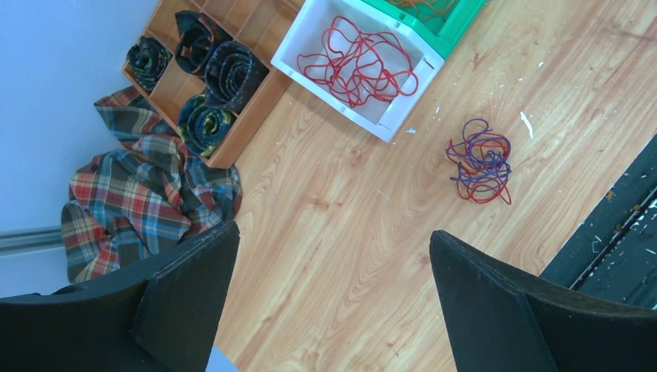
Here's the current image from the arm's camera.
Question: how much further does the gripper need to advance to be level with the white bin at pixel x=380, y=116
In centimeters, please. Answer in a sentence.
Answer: Only counting the approach direction, the white bin at pixel x=380, y=116 is forward of the fingertip plane by 28.7 centimeters.

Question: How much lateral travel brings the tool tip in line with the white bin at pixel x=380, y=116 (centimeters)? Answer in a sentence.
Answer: Compared with the fingertips, the white bin at pixel x=380, y=116 sits off to the side by 5.7 centimeters to the right.

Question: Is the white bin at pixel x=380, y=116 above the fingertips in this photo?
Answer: Yes.

